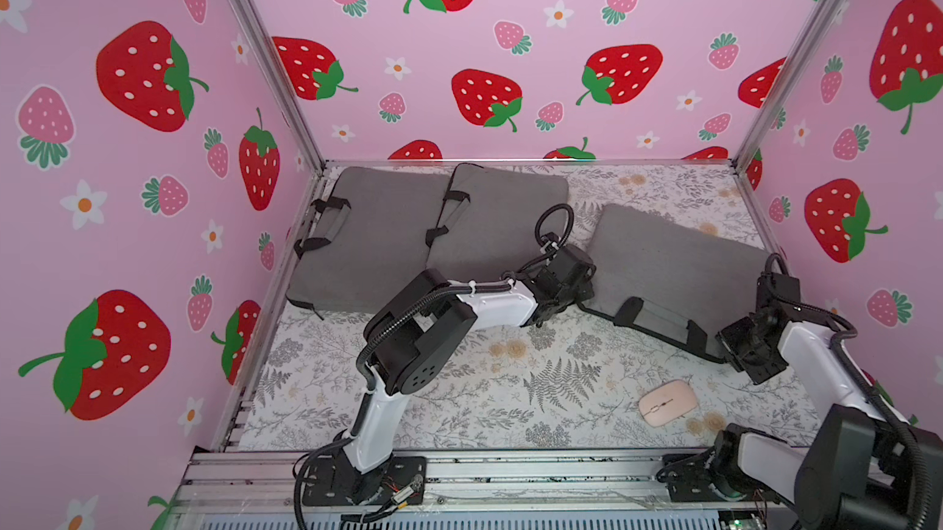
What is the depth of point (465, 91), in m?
1.111
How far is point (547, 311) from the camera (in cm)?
72.9
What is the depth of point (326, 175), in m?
1.228
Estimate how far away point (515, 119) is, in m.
1.169
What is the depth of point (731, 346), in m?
0.785
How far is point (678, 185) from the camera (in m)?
1.189
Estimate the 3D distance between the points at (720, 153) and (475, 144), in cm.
70.0
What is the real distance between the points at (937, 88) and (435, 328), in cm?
84.4
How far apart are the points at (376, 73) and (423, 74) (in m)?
0.112
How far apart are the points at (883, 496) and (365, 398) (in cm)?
55.6
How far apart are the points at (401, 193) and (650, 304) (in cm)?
64.8
